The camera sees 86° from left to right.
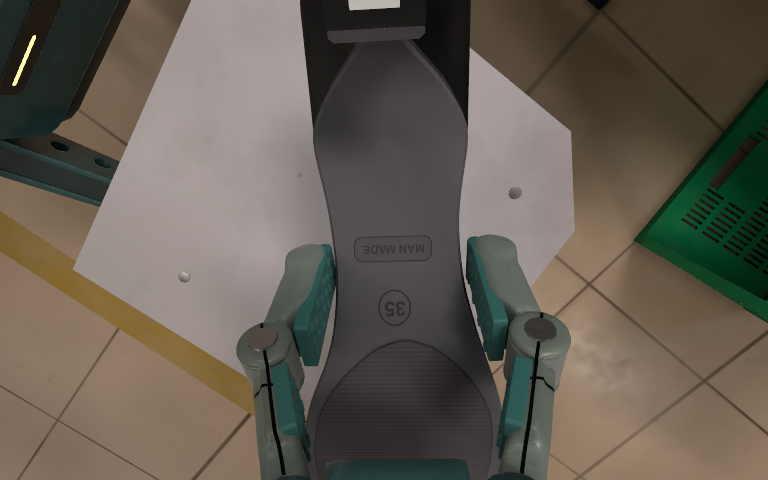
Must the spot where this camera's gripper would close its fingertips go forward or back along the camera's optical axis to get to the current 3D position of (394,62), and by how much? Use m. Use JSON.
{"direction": "back", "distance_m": 0.019}

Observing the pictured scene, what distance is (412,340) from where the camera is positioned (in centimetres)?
11.8

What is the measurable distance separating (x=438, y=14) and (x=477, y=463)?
0.128 m

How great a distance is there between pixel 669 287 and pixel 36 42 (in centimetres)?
94.7

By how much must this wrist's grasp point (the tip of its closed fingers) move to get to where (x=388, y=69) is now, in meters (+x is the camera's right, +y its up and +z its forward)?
(-0.004, 0.054, -0.017)

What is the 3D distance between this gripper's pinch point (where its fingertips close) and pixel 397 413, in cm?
4.0

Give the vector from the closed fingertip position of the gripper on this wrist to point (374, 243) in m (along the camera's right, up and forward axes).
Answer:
(-0.007, 0.010, 0.001)

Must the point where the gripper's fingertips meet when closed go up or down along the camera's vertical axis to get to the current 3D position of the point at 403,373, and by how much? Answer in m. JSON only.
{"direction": "down", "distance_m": 0.027}

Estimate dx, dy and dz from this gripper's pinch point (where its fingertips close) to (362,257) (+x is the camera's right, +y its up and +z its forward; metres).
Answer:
(-0.011, 0.006, 0.001)

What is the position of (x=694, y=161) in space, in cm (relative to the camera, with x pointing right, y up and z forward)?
(52.7, 13.3, 69.6)

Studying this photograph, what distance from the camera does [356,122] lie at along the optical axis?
115mm

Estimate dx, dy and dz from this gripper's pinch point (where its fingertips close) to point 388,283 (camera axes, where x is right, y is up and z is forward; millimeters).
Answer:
(-3, -1, 0)

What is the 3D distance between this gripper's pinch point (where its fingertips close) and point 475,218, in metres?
0.146

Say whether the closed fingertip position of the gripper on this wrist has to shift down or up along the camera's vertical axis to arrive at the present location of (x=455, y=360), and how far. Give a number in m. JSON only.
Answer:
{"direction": "down", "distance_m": 0.023}

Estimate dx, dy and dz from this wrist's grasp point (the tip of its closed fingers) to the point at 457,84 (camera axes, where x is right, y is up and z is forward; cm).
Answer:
(1.5, 5.3, -0.9)

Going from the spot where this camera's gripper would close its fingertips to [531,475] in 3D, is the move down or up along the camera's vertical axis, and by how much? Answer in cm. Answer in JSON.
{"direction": "down", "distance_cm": 2.9}

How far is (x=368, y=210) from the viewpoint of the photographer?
121 millimetres

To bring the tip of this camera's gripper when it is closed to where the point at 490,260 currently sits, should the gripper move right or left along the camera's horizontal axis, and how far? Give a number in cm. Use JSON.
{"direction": "right", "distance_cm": 2.4}

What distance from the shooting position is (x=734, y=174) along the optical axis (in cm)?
68.4
